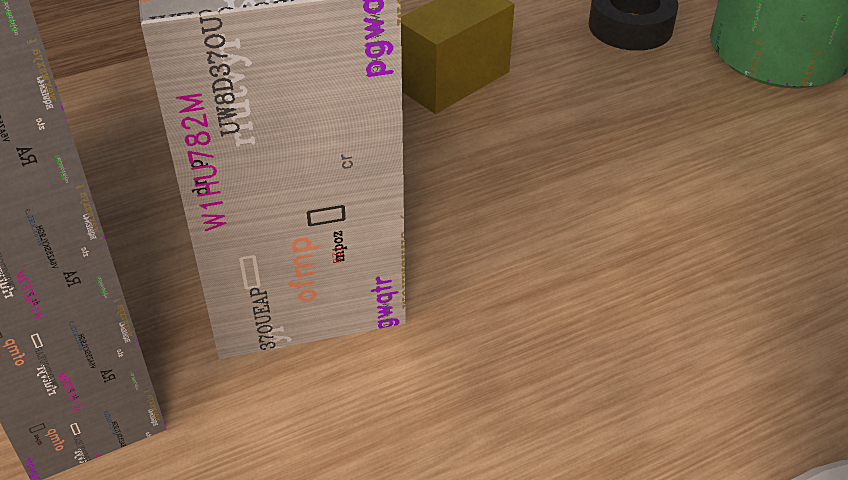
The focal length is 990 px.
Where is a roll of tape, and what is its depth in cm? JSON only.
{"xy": [632, 26], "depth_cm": 61.1}
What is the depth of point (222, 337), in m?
0.44
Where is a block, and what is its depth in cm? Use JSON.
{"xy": [454, 49], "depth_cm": 55.6}
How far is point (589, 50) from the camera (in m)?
0.62
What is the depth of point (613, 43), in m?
0.62
